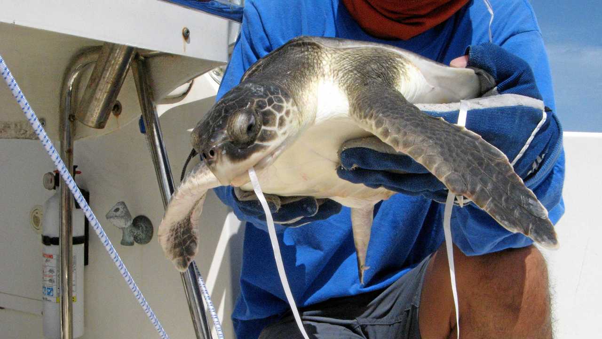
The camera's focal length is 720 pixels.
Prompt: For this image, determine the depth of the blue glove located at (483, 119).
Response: The depth is 70.7 cm.

